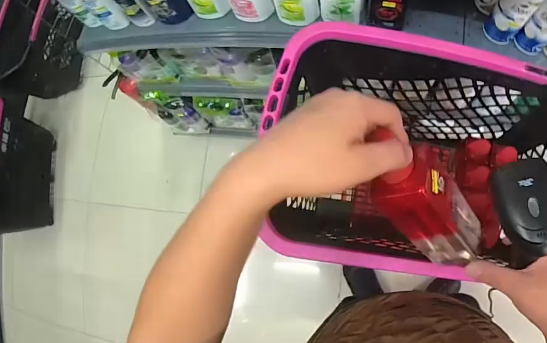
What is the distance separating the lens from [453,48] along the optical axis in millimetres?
559

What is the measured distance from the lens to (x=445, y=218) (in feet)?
1.158

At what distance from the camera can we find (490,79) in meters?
0.599

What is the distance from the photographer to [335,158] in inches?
11.40

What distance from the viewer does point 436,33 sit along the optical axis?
66.8cm

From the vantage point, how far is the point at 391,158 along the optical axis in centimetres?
29.2

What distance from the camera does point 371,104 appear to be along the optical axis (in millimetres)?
306

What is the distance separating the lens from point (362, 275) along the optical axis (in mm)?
1312
